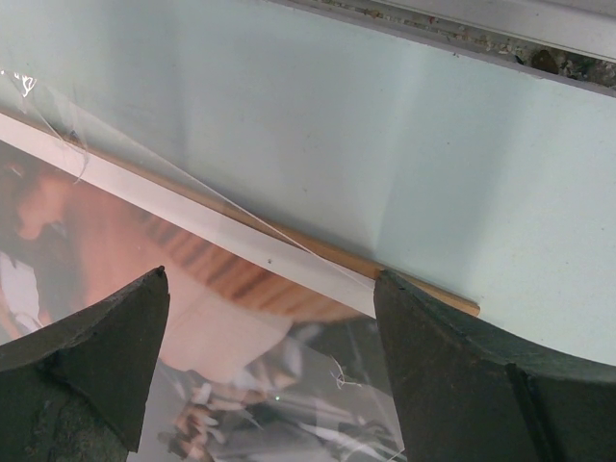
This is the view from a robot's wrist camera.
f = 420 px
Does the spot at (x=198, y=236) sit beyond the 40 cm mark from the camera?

No.

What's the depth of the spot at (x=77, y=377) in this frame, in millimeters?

Somewhere near 76 mm.

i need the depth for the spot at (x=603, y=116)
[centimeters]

It's 10.9 cm away.

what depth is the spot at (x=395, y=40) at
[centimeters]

Around 11.8 cm.

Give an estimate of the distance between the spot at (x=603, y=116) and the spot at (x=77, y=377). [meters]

I'd say 0.135 m.

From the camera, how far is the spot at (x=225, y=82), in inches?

5.5 in.

